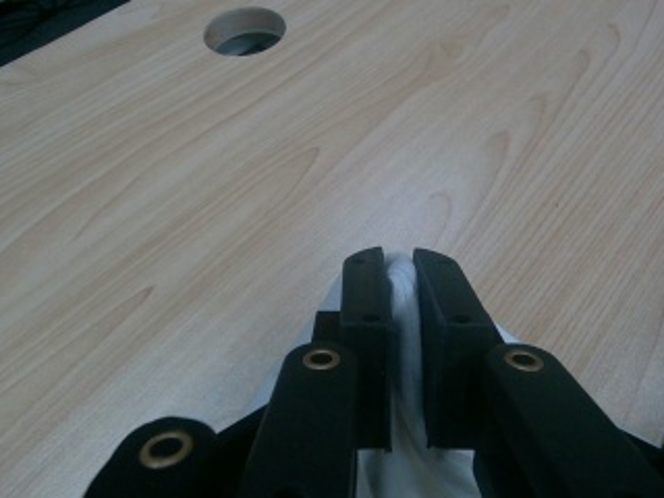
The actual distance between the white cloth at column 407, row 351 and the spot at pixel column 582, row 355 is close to 10.3 cm.
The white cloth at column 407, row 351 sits 8.9 cm from the camera.
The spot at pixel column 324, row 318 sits 8.9 cm from the camera.
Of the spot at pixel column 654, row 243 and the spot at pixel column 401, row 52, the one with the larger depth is the spot at pixel column 401, row 52.
